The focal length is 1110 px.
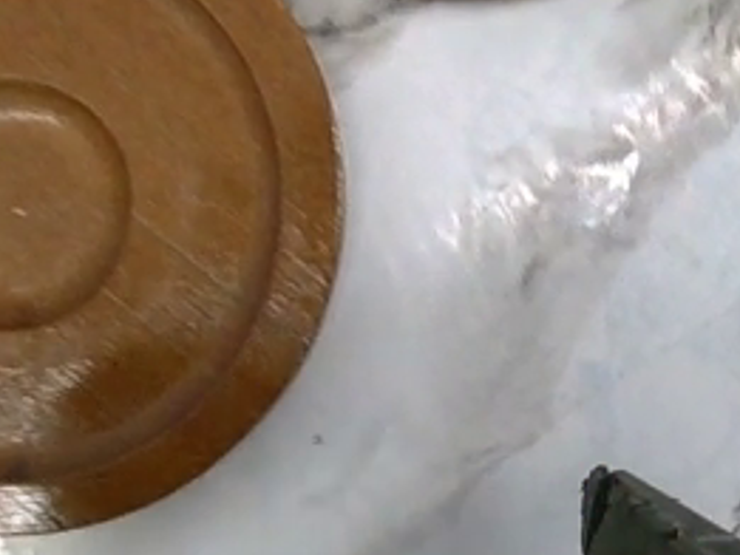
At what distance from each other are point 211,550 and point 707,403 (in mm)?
88

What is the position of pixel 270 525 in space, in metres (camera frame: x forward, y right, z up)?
(0.188, -0.017, -0.043)

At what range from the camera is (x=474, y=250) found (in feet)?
0.623

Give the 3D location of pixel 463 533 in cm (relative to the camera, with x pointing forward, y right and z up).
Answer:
(18.9, 1.6, -4.4)

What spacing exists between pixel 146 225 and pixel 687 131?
0.092m

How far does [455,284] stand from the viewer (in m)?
0.190

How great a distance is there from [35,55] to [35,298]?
1.55 inches

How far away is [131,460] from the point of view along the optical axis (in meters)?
0.177

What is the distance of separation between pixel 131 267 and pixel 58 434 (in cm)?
3.0

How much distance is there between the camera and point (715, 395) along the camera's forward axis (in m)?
0.191

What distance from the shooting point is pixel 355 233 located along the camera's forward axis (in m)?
0.189

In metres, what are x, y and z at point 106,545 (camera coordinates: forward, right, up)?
(0.187, -0.045, -0.046)

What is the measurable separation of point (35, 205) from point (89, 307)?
19mm

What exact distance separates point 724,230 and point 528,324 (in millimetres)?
36

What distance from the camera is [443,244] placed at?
19.0cm

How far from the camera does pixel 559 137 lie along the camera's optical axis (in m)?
0.191

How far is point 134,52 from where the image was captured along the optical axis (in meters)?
0.180

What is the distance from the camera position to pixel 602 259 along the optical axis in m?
0.190
